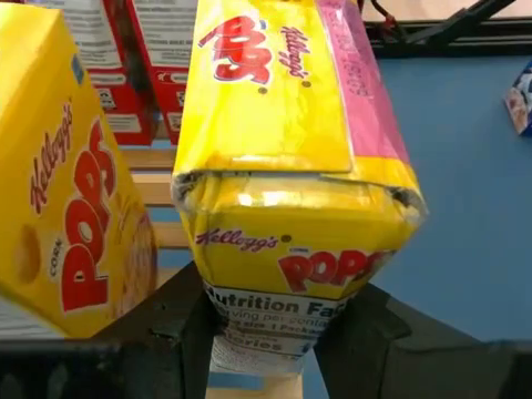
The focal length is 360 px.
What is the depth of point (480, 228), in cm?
36.8
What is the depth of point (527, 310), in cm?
31.9
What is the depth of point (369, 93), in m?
0.066
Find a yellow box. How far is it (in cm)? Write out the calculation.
Pixel: (296, 193)
Opposite edges: (175, 203), (403, 147)
Size in the image = sqrt((403 - 175)**2 + (203 - 147)**2) = 235 px
Actual size ~ 3.9 cm
Depth = focal length * actual size / size in the image = 360 * 3.9 / 235 = 6.0 cm
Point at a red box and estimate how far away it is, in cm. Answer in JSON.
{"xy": [163, 18], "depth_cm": 15.3}
